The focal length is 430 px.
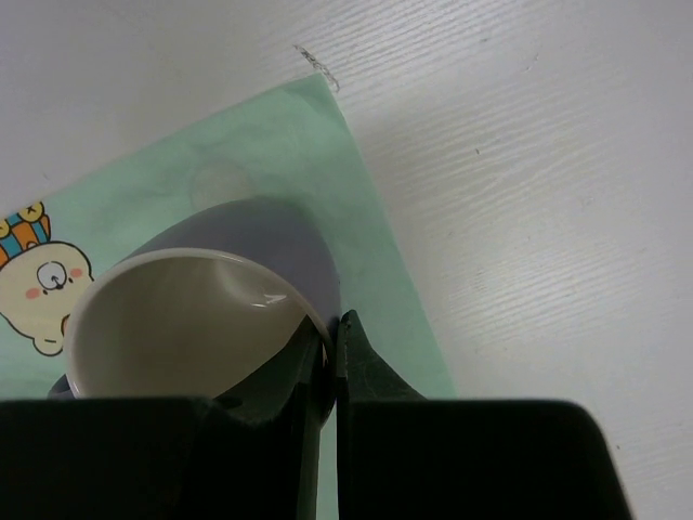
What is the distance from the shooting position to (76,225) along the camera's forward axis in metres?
0.231

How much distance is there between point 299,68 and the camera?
20.0 cm

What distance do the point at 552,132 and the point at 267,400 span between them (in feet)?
0.632

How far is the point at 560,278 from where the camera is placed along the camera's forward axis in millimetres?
230

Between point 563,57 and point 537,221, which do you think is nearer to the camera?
point 563,57

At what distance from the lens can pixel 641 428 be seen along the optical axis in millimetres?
260

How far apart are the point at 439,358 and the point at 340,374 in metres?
0.172

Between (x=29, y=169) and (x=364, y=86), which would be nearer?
(x=364, y=86)

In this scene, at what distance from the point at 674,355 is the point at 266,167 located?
25.1cm

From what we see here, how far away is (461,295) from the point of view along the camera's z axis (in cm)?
23.5

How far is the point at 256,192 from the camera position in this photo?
22.0 cm

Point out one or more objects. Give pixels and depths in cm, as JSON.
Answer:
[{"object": "grey-blue mug", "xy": [206, 313], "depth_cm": 18.8}]

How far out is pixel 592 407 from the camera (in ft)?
0.842

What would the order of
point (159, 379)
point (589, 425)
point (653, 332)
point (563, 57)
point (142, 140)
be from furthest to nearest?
1. point (653, 332)
2. point (142, 140)
3. point (563, 57)
4. point (159, 379)
5. point (589, 425)

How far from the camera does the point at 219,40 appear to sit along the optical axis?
0.197 metres

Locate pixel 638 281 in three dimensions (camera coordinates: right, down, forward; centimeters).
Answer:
(15.6, 1.0, 22.8)

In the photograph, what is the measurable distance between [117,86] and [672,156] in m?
0.273

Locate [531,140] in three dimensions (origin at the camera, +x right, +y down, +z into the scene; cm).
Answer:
(8.8, -5.9, 20.6)
